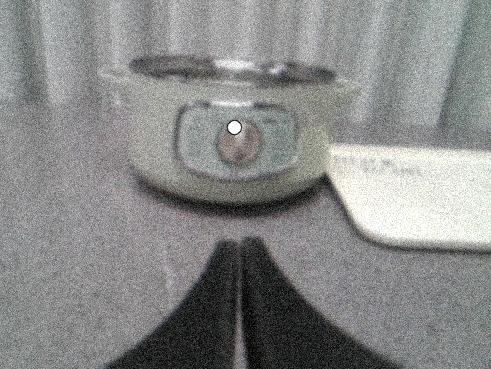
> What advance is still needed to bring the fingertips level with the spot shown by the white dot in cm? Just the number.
22.4
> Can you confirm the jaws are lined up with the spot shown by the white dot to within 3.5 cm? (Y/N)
Y
